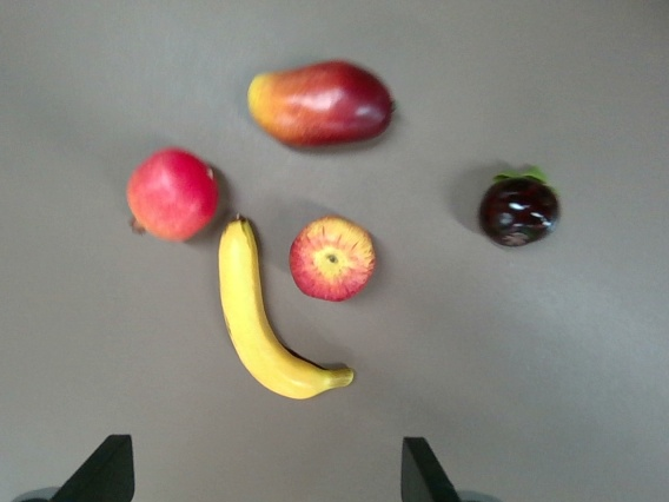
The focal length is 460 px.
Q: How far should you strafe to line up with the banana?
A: Roughly 0.5 centimetres right.
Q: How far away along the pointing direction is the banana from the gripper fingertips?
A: The banana is 26.7 centimetres ahead.
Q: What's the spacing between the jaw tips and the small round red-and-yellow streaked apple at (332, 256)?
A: I estimate 23.3 centimetres.
